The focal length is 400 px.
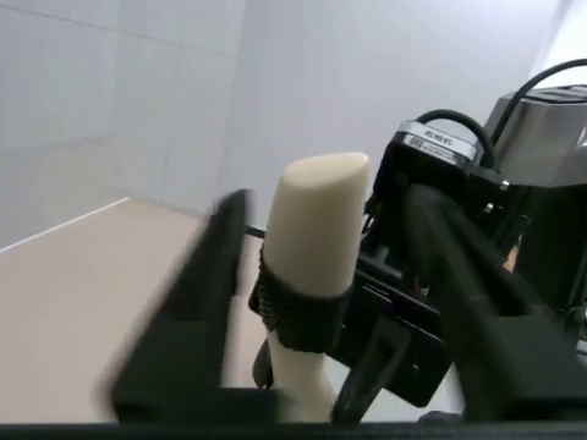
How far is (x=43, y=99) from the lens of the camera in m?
0.737

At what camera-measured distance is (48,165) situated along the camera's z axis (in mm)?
791

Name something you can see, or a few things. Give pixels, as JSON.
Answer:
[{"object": "handle", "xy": [316, 232]}]

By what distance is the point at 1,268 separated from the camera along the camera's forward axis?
0.686 m

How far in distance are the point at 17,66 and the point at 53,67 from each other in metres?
0.067

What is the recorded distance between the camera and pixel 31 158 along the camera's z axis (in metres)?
0.747

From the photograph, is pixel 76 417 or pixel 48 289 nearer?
pixel 76 417

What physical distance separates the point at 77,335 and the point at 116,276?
0.182 meters

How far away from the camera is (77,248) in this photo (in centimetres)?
80.9

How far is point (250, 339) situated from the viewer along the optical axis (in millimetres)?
649

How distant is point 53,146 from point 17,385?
486mm

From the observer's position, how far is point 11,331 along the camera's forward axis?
54.9 centimetres

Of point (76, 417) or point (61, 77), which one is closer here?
point (76, 417)

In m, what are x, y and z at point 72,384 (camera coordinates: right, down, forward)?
(-0.267, 0.199, 0.486)

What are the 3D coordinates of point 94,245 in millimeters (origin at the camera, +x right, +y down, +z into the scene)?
(-412, 52, 840)

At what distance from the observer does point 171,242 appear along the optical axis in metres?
0.928

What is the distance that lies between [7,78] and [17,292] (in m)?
0.344
